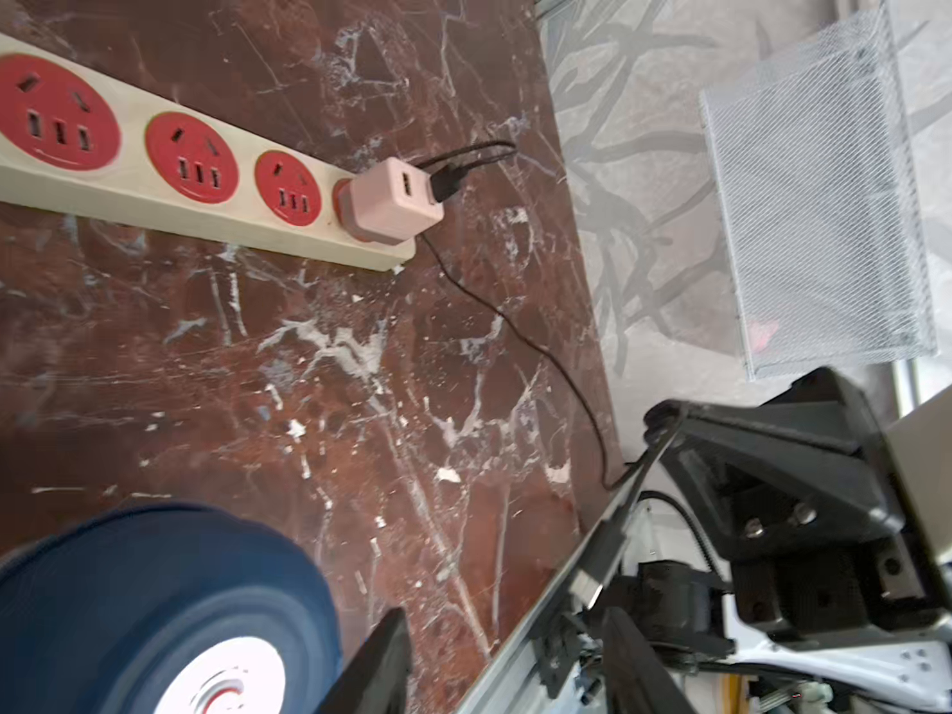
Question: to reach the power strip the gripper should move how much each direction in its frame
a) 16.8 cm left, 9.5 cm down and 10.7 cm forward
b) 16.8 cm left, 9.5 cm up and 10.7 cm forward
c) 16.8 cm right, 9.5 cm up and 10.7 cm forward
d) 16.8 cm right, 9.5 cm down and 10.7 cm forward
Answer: b)

